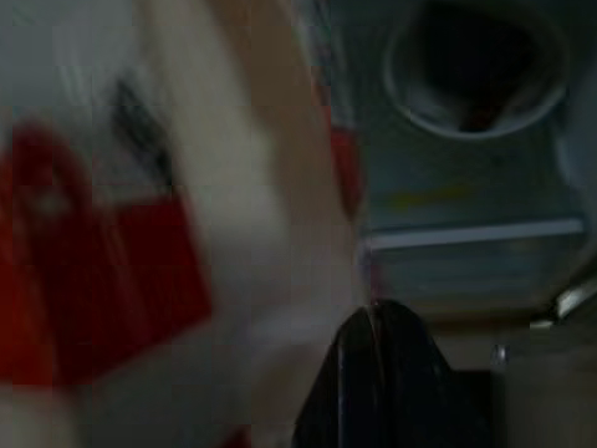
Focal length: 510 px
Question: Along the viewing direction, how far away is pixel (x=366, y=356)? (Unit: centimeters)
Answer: That's 8.3 centimeters.

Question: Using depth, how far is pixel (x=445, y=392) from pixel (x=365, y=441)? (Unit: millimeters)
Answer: That's roughly 14 millimeters.

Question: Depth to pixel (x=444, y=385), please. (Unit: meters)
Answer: That's 0.074 meters.

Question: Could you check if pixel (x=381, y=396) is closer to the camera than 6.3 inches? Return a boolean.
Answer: true

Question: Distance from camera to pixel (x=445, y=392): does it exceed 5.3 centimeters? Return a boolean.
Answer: true

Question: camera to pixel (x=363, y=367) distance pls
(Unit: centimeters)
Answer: Roughly 8.0 centimeters from the viewpoint.

